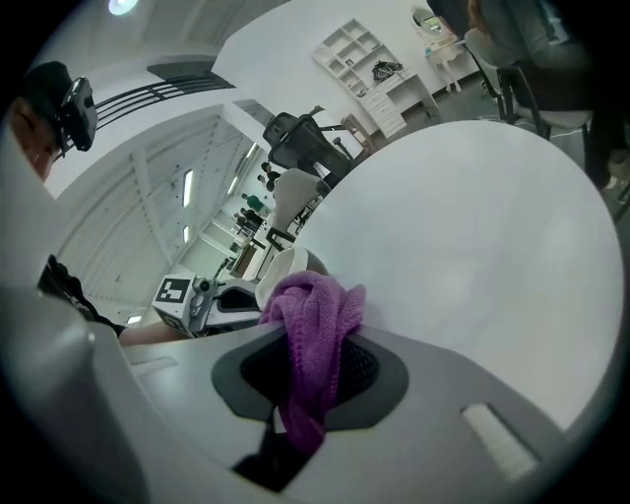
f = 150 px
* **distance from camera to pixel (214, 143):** 2.58 m
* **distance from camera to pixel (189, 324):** 0.18 m
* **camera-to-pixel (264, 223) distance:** 4.65 m
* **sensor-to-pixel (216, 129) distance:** 2.25 m
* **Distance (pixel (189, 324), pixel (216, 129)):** 3.75 m
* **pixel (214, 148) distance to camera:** 2.73 m
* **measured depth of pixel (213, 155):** 2.92 m
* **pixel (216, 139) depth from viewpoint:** 2.53 m
